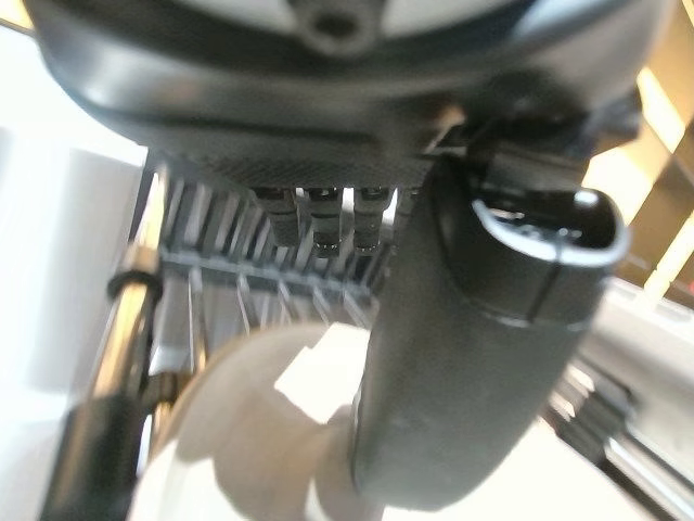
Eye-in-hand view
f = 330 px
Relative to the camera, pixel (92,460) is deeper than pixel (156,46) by 1.6 inches.
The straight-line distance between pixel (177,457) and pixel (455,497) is 2.9 inches.
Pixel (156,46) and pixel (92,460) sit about 3.8 inches from each other.
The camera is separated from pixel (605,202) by 2.1 inches.
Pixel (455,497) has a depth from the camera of 3.4 inches.
